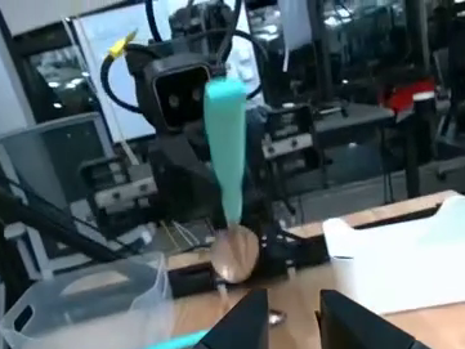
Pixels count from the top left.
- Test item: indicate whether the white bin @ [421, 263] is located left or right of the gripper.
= right
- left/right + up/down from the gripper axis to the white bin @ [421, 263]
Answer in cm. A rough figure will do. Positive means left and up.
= [-17, -14]
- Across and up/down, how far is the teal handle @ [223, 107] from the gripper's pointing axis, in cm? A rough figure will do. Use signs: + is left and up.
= [3, 4]
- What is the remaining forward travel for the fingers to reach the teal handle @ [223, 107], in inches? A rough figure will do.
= 4
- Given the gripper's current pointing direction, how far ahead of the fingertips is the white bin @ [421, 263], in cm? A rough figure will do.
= 32
